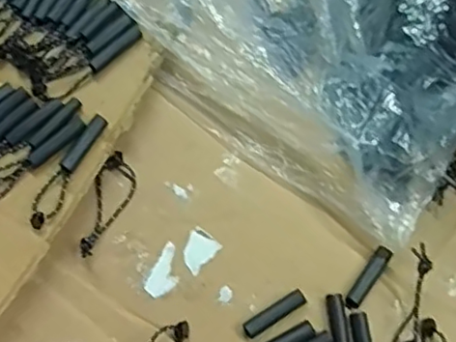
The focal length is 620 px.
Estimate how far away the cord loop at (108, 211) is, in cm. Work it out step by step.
Edge pixels: (130, 165), (81, 257)
Real size ~ 6.0 cm
Size in the image = sqrt((130 - 81)**2 + (257 - 165)**2) = 104 px
Distance = focal length * real size / size in the image = 620 * 6.0 / 104 = 35.8 cm
